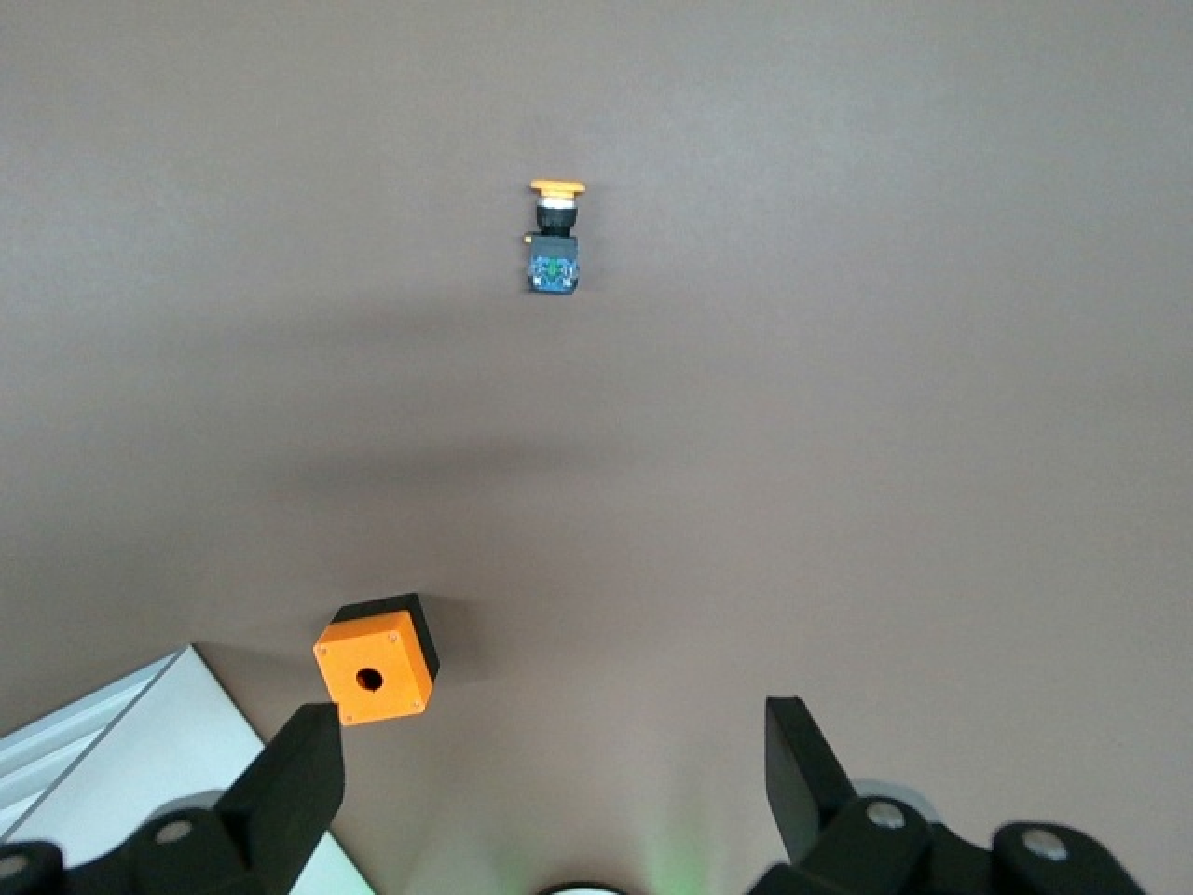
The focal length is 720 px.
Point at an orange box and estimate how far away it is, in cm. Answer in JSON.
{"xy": [375, 653], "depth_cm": 56.5}
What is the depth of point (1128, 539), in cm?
60.3
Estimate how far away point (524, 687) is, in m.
0.65
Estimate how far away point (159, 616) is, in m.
0.62
